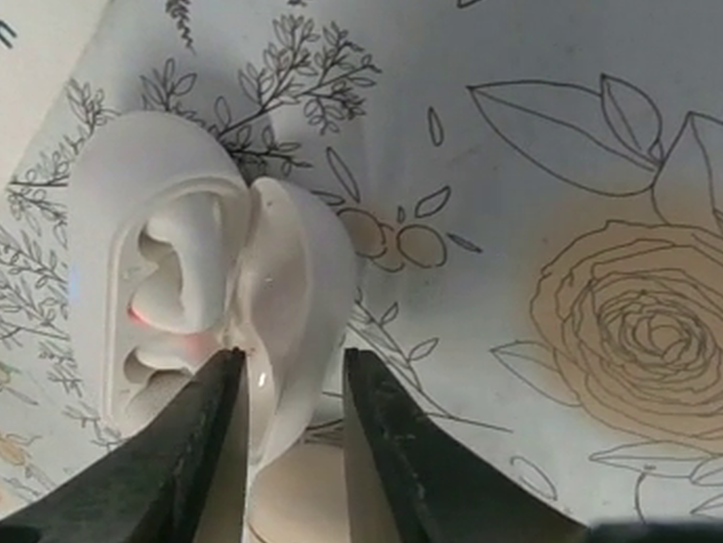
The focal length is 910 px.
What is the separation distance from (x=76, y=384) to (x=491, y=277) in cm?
12.6

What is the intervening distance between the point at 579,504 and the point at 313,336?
5.8 cm

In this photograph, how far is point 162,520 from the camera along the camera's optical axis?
0.08 meters

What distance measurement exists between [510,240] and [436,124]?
0.79 inches

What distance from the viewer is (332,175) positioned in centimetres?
14.0

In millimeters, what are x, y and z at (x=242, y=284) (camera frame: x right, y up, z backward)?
(-19, -2, -144)

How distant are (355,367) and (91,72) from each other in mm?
68

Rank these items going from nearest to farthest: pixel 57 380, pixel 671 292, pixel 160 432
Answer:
pixel 160 432
pixel 671 292
pixel 57 380

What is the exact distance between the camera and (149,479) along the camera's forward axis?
9.0 cm

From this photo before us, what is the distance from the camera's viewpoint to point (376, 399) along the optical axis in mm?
118

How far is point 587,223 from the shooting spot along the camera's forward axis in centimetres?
12.5

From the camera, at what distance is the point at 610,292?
13.0cm

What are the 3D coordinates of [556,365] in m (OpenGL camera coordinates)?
(0.030, -0.015, -0.143)

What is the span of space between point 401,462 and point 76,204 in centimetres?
7.3

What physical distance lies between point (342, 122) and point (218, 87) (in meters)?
0.02

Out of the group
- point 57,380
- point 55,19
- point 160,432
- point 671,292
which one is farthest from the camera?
point 57,380

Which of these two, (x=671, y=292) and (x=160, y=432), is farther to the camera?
(x=671, y=292)

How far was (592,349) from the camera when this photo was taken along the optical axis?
0.451ft

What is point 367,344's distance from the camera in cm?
16.1

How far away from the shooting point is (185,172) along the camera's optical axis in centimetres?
13.1

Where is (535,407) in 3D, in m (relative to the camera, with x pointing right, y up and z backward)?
(0.028, -0.022, -0.151)

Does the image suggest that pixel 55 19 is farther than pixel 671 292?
Yes
